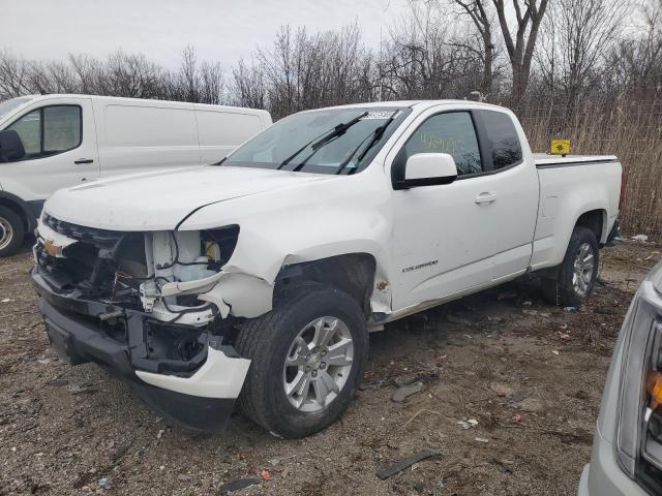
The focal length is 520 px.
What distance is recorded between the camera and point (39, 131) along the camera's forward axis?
7.00 metres

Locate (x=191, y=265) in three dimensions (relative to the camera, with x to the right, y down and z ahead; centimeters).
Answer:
(-65, 8, 245)

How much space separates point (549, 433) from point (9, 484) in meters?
2.77

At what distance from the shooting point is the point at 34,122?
696 centimetres

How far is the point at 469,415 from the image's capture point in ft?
10.1

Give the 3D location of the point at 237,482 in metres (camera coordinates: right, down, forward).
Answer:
(-0.45, 1.12, 2.49)

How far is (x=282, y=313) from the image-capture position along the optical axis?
8.41ft

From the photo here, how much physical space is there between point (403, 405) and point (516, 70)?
18.1 metres

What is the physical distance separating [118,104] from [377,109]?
16.7 feet

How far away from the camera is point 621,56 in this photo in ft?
49.0

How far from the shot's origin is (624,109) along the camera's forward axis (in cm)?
852

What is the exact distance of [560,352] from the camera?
4.03m

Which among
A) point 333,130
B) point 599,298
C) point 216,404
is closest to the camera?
point 216,404

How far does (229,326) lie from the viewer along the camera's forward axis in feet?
8.32

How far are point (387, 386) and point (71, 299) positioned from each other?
1.97 meters

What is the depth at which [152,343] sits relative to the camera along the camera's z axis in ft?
8.00

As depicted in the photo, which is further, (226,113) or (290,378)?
(226,113)

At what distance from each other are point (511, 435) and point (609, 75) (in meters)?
11.0

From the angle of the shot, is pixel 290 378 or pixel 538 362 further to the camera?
pixel 538 362

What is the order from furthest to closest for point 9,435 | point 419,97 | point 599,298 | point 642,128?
point 419,97 → point 642,128 → point 599,298 → point 9,435

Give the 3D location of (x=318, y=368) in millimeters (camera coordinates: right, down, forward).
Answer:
(-70, 653, 2824)

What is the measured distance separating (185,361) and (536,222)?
3110mm
